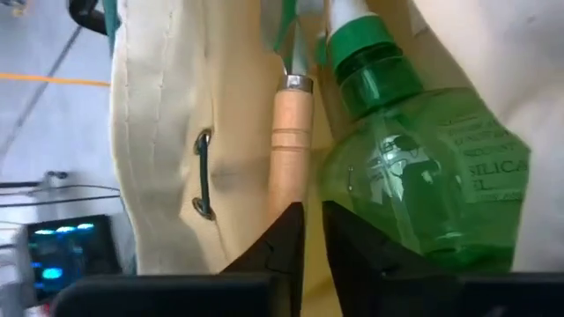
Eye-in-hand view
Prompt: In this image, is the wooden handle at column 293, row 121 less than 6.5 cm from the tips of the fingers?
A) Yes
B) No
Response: A)

